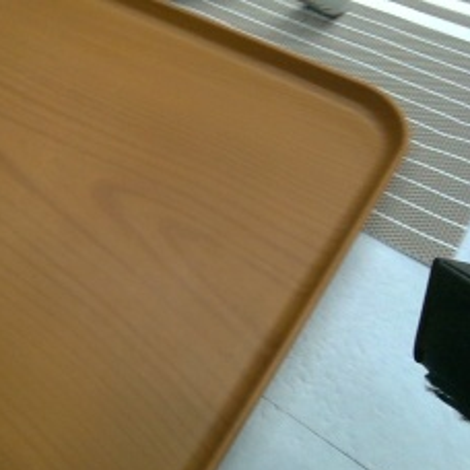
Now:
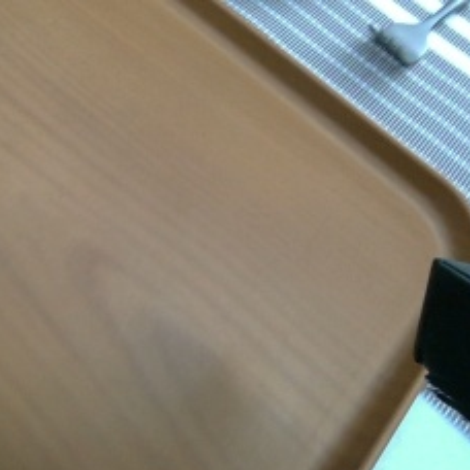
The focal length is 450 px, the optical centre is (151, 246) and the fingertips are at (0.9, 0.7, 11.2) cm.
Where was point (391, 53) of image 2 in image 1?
[320, 12]
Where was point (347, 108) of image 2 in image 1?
[284, 54]
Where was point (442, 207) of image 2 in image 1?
[371, 106]
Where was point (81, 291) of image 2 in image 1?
[106, 210]
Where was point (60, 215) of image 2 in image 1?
[84, 166]
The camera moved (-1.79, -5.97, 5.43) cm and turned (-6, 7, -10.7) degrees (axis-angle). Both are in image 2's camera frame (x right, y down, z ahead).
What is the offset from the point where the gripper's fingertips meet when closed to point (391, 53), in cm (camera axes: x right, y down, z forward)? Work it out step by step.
Same point in image 1: (320, 12)
Lens distortion: small
Corrected for the turn = (320, 12) rotated by (6, -7, 10.7) degrees = (312, -7)
Parallax in x = 312 - 391 = -79 px
Pixels from centre = 312 - 151 = 161 px
Depth = (focal length · move right - pixels from centre · move ahead) / parallax = (450 · (-1.79) - 161 · 5.43) / (-79) = (-805.5 - 874.23) / (-79) = -1679.73 / (-79) = 21.3 cm
Right of the camera ≈ 11.5 cm
Down from the camera ≈ -9.3 cm
From the fingertips = (right, down, depth) - fingertips = (11.5, -9.3, 21.3) - (0.9, 0.7, 11.2) = (10.6, -10.0, 10.1) cm
Between the fingers? no
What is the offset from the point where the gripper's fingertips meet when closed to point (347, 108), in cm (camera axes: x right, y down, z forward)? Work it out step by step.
Same point in image 1: (284, 54)
Lens distortion: small
Corrected for the turn = (284, 54) rotated by (6, -7, 10.7) degrees = (269, 27)
Parallax in y = 27 - 108 = -81 px
Pixels from centre = 27 - 246 = -219 px
Depth = (focal length · move down - pixels from centre · move ahead) / parallax = (450 · (-5.97) - (-219) · 5.43) / (-81) = (-2686.5 - (-1189.17)) / (-81) = -1497.33 / (-81) = 18.5 cm
Right of the camera = (x - centre x) · depth / focal length = (347 - 151) · 18.5 / 450 = 8.1 cm
Down from the camera = (y - centre y) · depth / focal length = (108 - 246) · 18.5 / 450 = -5.7 cm
From the fingertips = (right, down, depth) - fingertips = (8.1, -5.7, 18.5) - (0.9, 0.7, 11.2) = (7.2, -6.4, 7.3) cm
Between the fingers? no
